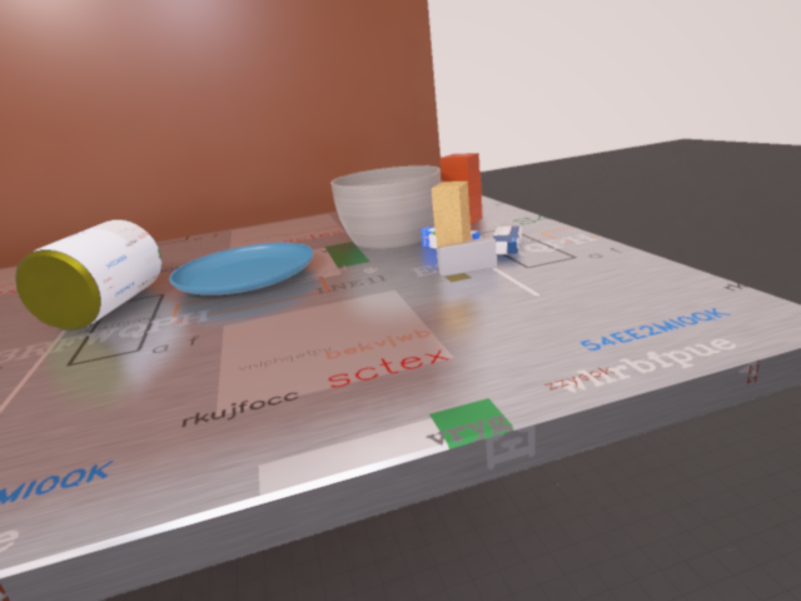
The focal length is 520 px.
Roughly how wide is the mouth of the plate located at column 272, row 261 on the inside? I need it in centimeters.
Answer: around 14 centimetres
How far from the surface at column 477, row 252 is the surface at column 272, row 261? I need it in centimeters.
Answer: around 23 centimetres
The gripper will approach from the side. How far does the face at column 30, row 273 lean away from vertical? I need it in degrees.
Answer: around 0°
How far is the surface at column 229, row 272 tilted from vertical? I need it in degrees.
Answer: around 90°
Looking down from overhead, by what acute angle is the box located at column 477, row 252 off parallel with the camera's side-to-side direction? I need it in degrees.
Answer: around 10°
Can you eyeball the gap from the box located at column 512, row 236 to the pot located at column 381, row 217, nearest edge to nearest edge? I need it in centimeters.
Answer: around 7 centimetres
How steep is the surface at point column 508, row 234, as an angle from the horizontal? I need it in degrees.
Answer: around 0°
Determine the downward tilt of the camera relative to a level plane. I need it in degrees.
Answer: around 22°
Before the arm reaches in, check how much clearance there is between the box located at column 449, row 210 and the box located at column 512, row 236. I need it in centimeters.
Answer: around 2 centimetres
